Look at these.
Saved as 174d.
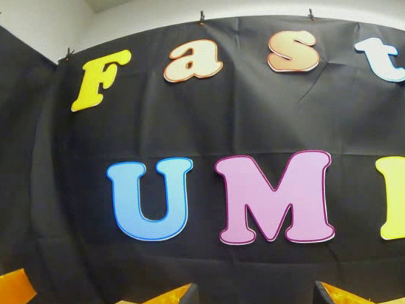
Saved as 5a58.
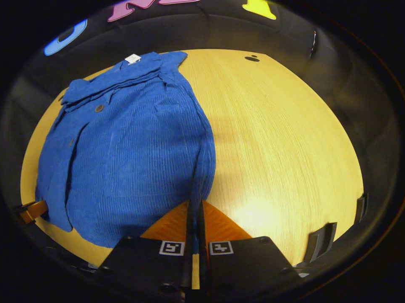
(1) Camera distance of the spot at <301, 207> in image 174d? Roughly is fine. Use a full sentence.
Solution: The spot at <301, 207> in image 174d has a depth from the camera of 63 centimeters.
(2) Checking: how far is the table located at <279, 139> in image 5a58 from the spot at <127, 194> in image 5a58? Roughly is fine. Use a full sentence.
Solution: The distance separating the table located at <279, 139> in image 5a58 and the spot at <127, 194> in image 5a58 is roughly 22 centimeters.
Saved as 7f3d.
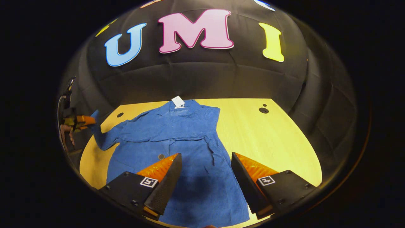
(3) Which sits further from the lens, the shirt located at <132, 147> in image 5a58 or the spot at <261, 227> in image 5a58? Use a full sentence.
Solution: Seen from the camera, of the spot at <261, 227> in image 5a58 and the shirt located at <132, 147> in image 5a58 the further one is the shirt located at <132, 147> in image 5a58.
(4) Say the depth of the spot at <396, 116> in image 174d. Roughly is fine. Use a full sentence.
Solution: The distance between the lens and the spot at <396, 116> in image 174d is 61 centimeters.
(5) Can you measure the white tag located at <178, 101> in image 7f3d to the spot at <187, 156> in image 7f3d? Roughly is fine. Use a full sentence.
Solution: The Euclidean distance from the white tag located at <178, 101> in image 7f3d to the spot at <187, 156> in image 7f3d measures 36 centimeters.
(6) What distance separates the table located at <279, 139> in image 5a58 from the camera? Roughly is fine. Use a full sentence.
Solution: The depth at the table located at <279, 139> in image 5a58 is 18 centimeters.
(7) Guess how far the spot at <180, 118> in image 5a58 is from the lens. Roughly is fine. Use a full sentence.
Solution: From where the picture was taken, the spot at <180, 118> in image 5a58 is about 18 centimeters away.
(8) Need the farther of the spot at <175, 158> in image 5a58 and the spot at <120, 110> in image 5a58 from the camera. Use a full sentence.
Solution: Of the spot at <175, 158> in image 5a58 and the spot at <120, 110> in image 5a58, the more remote from the camera is the spot at <120, 110> in image 5a58.
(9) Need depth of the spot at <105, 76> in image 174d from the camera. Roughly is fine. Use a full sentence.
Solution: Along the camera's viewing axis, the spot at <105, 76> in image 174d is 87 centimeters out.
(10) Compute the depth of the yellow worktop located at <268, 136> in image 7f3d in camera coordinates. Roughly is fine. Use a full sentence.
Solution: The yellow worktop located at <268, 136> in image 7f3d has a depth from the camera of 31 centimeters.
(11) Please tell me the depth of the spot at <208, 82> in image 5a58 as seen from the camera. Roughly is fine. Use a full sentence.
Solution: Along the camera's viewing axis, the spot at <208, 82> in image 5a58 is 25 centimeters out.
